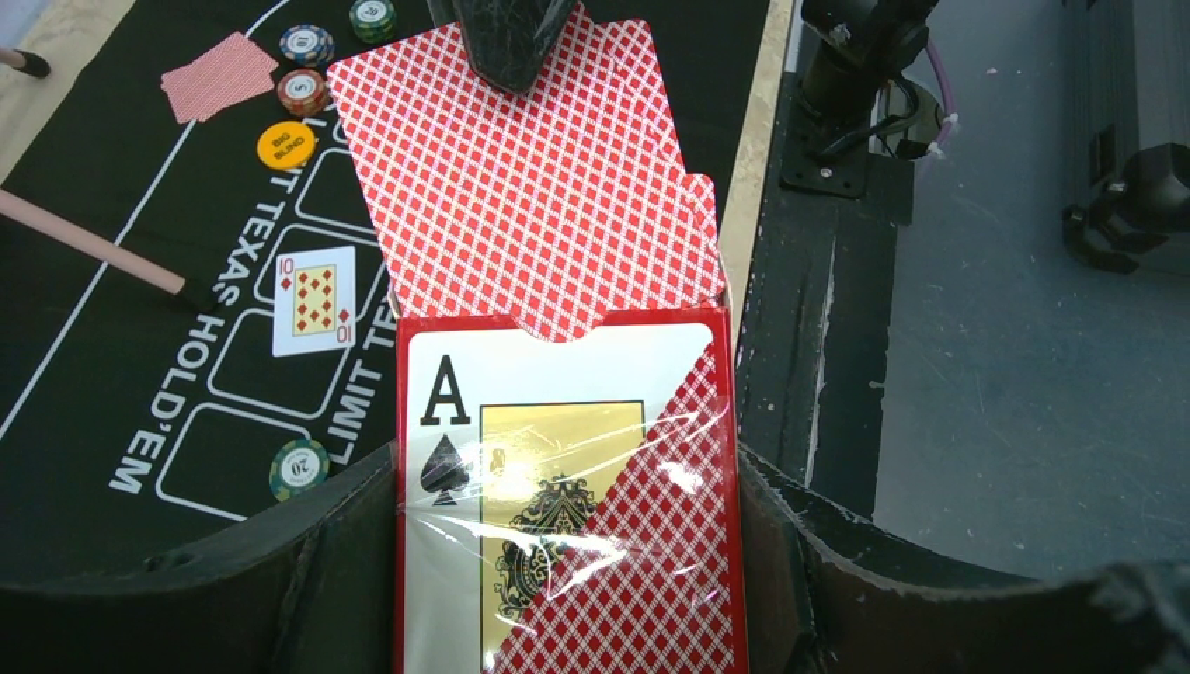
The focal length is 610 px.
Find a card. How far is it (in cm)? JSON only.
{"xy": [316, 273], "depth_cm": 48.0}
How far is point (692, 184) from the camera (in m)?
0.126
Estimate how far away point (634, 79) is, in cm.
13.3
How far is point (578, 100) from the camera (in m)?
0.131
